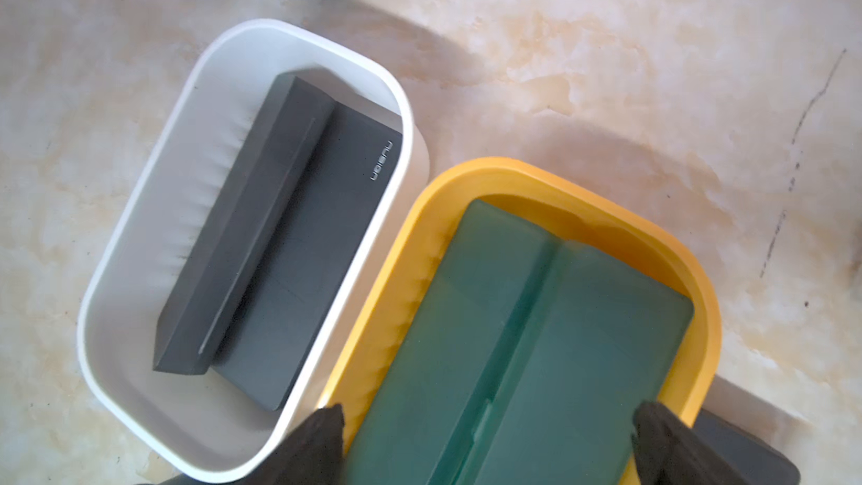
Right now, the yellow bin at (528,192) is thirteen centimetres from the gripper tips.
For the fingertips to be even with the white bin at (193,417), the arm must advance nine centimetres.
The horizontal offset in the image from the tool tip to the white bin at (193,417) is twenty centimetres to the left.
